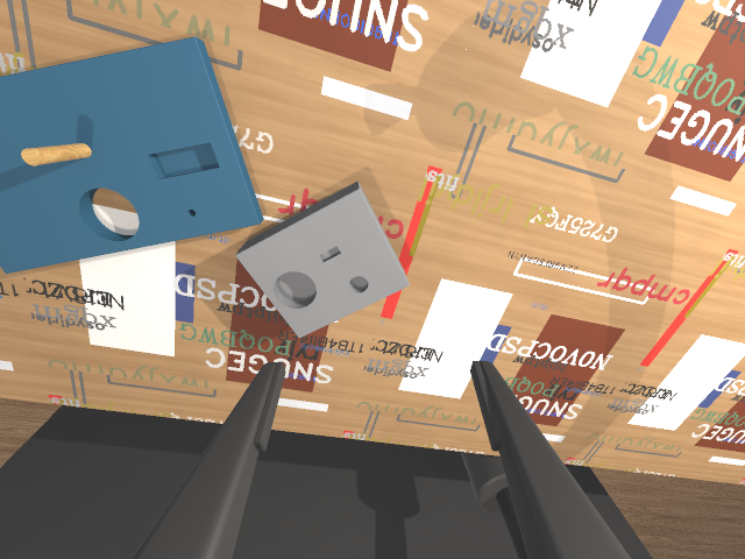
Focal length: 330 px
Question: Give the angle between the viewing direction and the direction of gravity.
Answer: about 27°

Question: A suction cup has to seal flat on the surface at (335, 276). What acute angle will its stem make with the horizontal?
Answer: about 90°

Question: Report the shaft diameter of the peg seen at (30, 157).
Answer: about 1 cm

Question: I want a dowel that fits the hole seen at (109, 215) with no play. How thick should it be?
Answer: about 4 cm

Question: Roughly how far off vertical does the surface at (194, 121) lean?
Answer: about 90°

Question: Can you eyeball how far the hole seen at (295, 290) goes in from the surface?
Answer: about 1 cm

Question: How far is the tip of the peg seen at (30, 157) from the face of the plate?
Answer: about 4 cm

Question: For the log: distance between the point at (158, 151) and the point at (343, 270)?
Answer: about 15 cm

